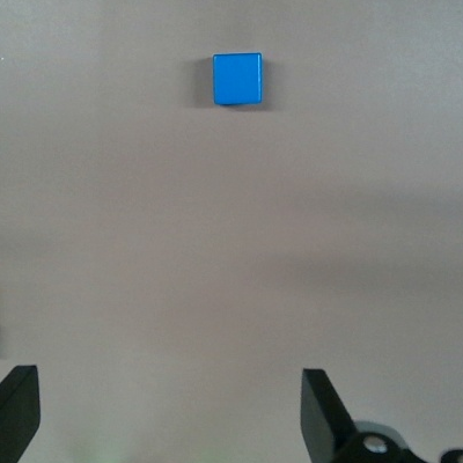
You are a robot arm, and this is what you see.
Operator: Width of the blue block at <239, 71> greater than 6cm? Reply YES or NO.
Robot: NO
